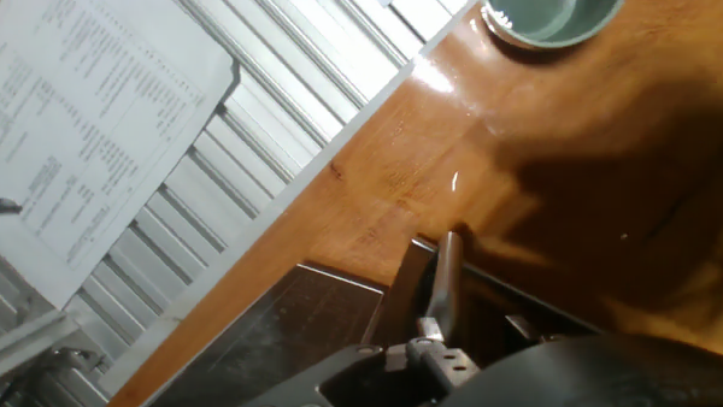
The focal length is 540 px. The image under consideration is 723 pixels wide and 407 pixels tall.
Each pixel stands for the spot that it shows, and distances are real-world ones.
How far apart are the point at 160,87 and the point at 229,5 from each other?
3.56 inches

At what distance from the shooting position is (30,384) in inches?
21.76

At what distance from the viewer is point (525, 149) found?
423 millimetres

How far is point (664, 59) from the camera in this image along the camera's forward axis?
39.3 centimetres

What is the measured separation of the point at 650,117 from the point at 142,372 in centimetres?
49.6

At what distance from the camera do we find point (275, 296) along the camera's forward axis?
377mm

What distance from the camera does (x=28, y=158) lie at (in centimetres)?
50.3

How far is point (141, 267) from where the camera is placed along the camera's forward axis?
508 mm

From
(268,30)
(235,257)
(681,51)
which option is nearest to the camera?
(681,51)

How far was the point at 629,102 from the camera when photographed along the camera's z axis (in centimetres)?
40.3

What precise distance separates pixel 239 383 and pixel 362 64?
264 millimetres

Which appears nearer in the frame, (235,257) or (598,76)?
(598,76)

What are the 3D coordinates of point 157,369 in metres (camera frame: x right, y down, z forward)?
(-0.193, 0.157, 0.525)

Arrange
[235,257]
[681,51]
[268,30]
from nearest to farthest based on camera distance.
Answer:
[681,51]
[268,30]
[235,257]

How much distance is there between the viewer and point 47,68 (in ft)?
1.579

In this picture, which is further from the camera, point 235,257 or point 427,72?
point 235,257

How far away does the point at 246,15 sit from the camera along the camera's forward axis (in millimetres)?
444

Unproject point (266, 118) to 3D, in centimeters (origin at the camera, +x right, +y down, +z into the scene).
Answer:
(-7.9, -7.1, 45.8)

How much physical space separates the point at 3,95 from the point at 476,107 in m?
0.414

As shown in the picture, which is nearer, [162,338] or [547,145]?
[547,145]

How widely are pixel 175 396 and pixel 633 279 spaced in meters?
0.349

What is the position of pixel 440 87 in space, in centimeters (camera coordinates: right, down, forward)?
(6.2, -9.1, 42.6)

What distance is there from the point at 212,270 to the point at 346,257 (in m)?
0.125
